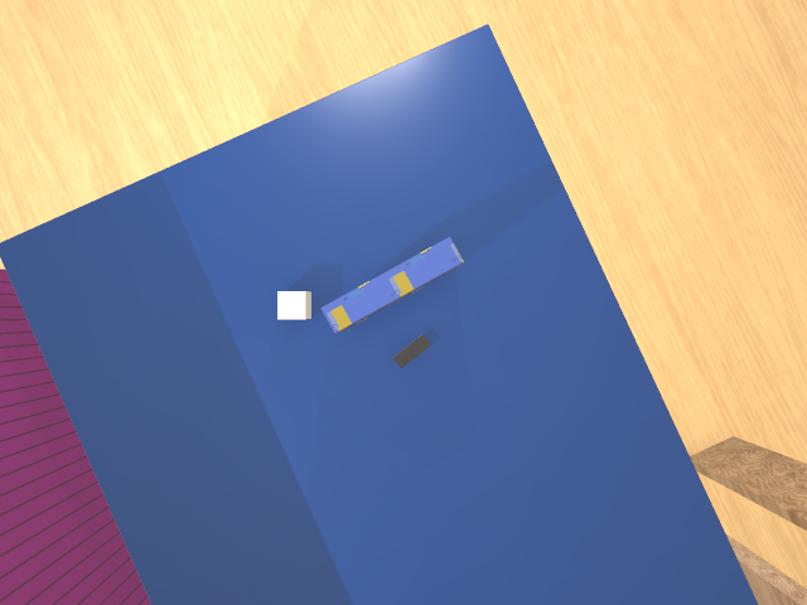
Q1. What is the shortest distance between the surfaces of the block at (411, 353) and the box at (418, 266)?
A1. About 0.067 m

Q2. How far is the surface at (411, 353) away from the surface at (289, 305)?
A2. About 0.208 m

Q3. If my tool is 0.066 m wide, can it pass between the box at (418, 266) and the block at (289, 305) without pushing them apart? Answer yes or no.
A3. No

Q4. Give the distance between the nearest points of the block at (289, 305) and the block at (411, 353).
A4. About 0.149 m

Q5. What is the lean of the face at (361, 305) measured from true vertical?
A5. About 90 degrees

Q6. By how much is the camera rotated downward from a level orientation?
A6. About 89 degrees

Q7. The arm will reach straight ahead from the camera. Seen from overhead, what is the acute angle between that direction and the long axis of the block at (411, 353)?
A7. About 51 degrees

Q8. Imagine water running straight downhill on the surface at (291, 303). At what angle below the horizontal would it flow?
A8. About 0 degrees

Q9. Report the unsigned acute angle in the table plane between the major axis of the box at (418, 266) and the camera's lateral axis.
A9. About 29 degrees

